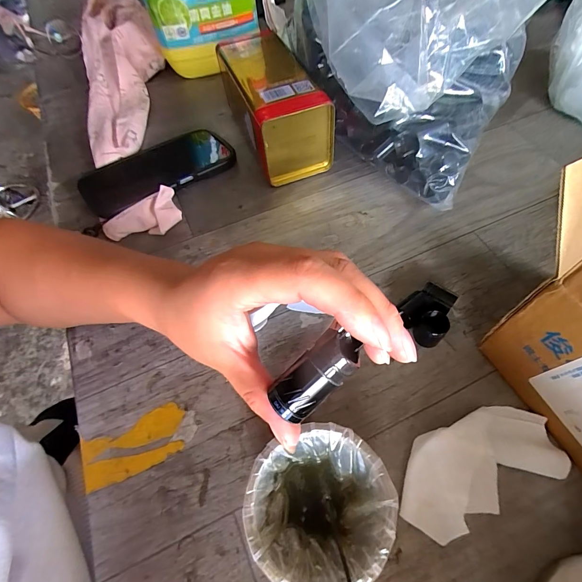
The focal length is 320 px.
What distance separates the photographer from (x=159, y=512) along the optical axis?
226mm

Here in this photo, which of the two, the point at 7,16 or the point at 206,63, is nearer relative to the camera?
the point at 206,63

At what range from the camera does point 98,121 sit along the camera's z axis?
0.445 meters

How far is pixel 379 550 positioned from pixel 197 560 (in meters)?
0.123

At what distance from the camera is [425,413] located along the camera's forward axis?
9.60 inches

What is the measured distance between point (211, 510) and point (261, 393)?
13.2 cm

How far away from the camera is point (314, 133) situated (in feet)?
1.161

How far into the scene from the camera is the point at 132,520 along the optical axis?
225 millimetres

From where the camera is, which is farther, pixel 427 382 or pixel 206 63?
pixel 206 63

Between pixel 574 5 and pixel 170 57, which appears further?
pixel 170 57

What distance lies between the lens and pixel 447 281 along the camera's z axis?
304 mm

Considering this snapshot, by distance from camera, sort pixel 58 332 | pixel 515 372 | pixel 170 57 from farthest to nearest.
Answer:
1. pixel 58 332
2. pixel 170 57
3. pixel 515 372

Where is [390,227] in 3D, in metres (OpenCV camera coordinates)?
(0.106, -0.066, 0.340)

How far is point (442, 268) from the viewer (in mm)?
312

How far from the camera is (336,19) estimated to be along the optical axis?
295 mm

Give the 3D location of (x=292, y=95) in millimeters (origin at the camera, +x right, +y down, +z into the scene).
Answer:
(3, -197, 337)

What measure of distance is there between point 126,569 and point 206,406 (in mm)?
109

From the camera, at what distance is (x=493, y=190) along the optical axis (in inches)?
14.12

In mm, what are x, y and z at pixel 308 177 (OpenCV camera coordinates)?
(22, -134, 390)

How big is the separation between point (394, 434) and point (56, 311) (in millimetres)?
278

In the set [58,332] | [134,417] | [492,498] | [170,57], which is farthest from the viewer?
[58,332]

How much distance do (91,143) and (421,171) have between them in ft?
1.288

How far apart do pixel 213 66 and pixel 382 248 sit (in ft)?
1.339
